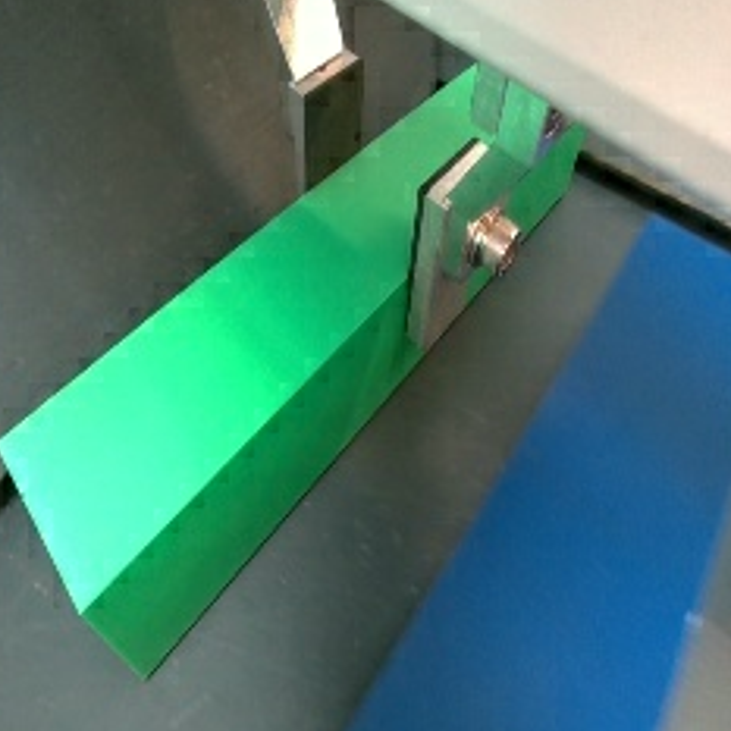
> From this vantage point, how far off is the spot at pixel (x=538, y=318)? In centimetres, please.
17 centimetres
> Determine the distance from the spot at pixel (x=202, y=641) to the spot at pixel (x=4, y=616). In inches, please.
2 inches
